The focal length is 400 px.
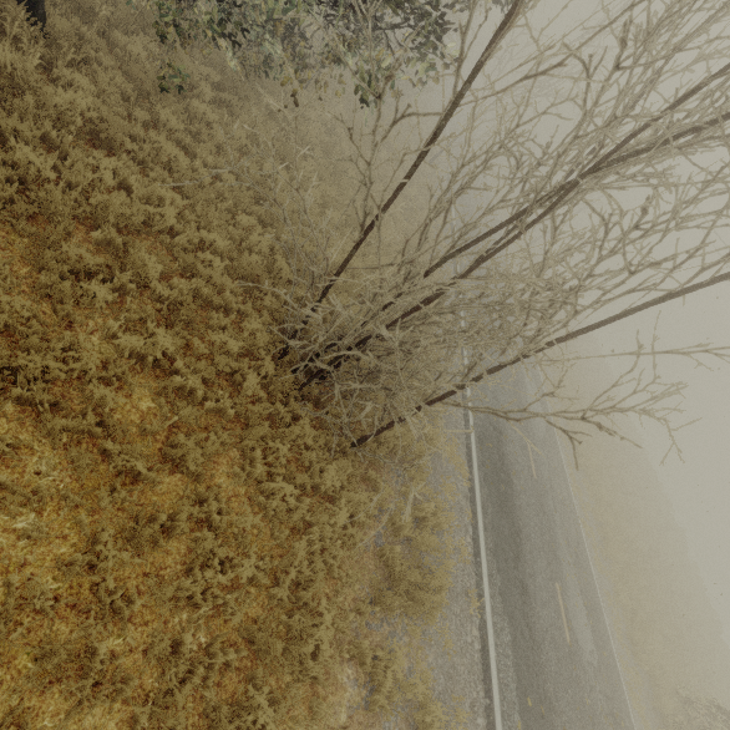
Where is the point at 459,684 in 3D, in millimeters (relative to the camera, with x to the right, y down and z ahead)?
(1789, 6116, 7432)

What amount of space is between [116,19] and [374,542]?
41.2 ft

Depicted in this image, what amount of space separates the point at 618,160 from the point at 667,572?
2478 cm

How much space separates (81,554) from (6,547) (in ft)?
2.30

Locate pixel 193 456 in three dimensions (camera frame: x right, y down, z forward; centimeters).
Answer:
(-240, 129, 548)

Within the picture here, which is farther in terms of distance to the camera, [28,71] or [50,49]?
[50,49]

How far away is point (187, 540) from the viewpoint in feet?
17.6

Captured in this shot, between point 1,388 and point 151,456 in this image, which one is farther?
point 151,456

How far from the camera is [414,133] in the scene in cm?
2623

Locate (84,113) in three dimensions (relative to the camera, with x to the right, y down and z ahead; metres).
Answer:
(-5.33, -4.73, 7.62)

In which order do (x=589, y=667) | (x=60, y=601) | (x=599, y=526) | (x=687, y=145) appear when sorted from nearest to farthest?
(x=60, y=601), (x=687, y=145), (x=589, y=667), (x=599, y=526)

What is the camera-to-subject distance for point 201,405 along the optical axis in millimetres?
6501

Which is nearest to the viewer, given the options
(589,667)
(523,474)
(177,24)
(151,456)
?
(151,456)

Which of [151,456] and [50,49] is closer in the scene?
[151,456]

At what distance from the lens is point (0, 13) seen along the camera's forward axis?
680 cm

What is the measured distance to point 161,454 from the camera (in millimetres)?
5672

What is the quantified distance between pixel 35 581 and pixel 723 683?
29746 mm

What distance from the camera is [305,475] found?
6868 mm

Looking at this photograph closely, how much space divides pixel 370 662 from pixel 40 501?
5.23 metres

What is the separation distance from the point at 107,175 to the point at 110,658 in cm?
703

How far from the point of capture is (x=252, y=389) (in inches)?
266

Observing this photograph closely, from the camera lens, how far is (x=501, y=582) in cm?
969
